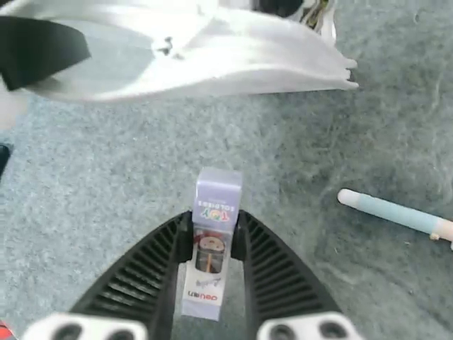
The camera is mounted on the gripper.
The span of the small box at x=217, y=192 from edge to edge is 0.015 metres.
